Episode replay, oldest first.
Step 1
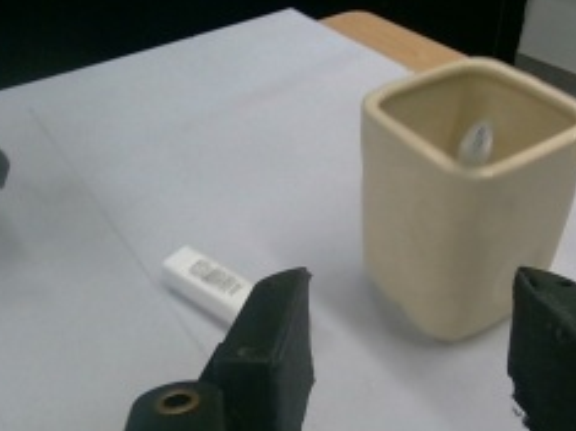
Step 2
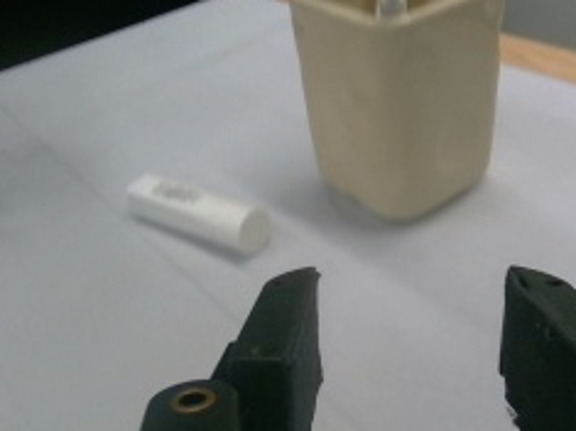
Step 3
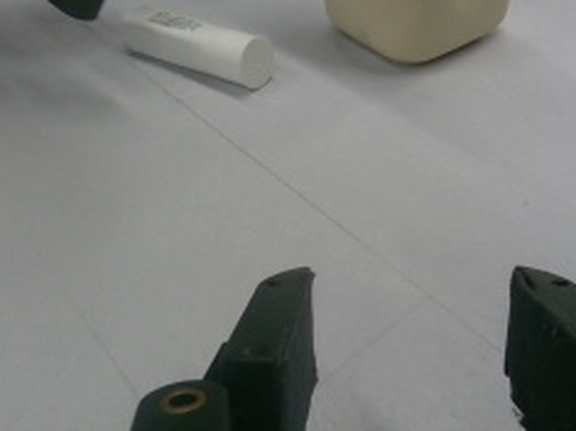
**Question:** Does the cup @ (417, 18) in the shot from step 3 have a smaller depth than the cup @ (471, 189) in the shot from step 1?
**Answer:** no

